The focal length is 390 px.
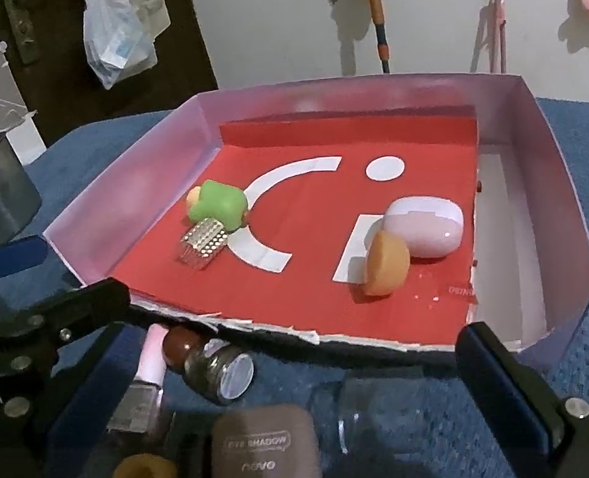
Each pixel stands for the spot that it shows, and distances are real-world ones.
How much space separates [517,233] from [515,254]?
2.0 centimetres

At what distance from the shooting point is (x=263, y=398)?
0.616 feet

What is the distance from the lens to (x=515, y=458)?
0.068 metres

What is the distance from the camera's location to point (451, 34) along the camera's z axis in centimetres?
103.8

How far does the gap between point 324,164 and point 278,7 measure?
1103 mm

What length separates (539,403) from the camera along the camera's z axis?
0.221 feet

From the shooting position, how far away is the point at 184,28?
1.199 meters

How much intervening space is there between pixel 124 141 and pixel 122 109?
59.4 centimetres

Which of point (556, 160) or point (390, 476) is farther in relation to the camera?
point (556, 160)

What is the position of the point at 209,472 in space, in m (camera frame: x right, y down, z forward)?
(-0.039, 0.108, 0.152)

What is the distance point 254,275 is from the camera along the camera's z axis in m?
0.255

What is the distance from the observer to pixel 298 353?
0.203 m

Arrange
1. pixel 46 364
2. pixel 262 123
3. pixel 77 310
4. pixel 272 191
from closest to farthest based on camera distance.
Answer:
pixel 46 364 → pixel 77 310 → pixel 272 191 → pixel 262 123

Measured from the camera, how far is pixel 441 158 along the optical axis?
11.69 inches

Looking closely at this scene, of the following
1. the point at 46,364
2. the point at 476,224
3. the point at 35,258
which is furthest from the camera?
the point at 476,224

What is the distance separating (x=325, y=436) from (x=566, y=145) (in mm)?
322

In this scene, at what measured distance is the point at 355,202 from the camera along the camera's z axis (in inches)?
11.42

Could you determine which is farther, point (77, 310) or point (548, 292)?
point (548, 292)

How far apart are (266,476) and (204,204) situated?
0.632 ft

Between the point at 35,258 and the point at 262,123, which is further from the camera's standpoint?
the point at 262,123

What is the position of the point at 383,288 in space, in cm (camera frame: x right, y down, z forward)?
(4.9, 2.7, 20.5)

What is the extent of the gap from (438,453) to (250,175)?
10.96 inches

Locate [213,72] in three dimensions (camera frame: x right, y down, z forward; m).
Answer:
(-0.325, -0.664, 1.417)
